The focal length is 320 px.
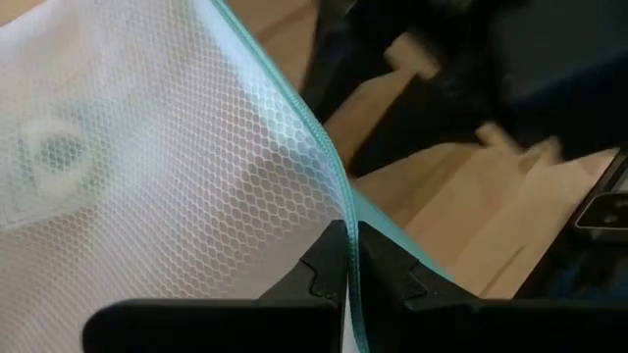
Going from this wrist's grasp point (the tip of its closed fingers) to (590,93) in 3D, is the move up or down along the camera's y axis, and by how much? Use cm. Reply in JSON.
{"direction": "up", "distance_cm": 4.6}

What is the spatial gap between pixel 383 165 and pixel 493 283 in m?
0.135

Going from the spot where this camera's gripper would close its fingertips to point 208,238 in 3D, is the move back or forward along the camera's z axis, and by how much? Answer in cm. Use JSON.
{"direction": "forward", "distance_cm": 6.2}

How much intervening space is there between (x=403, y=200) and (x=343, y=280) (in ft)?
0.579

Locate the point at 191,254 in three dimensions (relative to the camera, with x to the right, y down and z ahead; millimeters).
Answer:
(-67, 41, 171)

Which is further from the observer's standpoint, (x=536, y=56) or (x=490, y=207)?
(x=490, y=207)

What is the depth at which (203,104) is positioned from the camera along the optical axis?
0.185 m

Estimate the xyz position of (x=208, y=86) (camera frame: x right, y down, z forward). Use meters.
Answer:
(-0.064, -0.055, 0.187)

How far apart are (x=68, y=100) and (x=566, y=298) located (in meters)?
0.360

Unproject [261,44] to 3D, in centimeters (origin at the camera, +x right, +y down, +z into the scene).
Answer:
(-4.0, -9.8, 23.0)

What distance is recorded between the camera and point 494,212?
25.1 cm

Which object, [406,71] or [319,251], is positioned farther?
[406,71]

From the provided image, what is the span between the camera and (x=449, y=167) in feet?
0.817

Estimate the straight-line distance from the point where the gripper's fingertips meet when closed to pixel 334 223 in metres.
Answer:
0.011

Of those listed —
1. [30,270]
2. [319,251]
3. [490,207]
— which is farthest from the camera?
[490,207]

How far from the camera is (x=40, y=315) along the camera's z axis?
167 mm

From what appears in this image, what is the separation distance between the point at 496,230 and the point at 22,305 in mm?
309

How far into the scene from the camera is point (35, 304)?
0.168 m

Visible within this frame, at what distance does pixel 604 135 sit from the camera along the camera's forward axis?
109 mm

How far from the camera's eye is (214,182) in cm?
17.5

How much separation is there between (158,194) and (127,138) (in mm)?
39

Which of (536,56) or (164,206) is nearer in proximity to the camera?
(536,56)

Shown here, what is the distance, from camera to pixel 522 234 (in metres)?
0.254

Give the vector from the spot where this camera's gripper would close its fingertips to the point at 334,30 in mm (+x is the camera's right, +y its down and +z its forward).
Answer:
(-2, -89, 39)

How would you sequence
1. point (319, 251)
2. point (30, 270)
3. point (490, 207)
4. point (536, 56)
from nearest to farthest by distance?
1. point (319, 251)
2. point (536, 56)
3. point (30, 270)
4. point (490, 207)

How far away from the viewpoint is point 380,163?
19.6 cm

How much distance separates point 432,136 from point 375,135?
0.114 feet
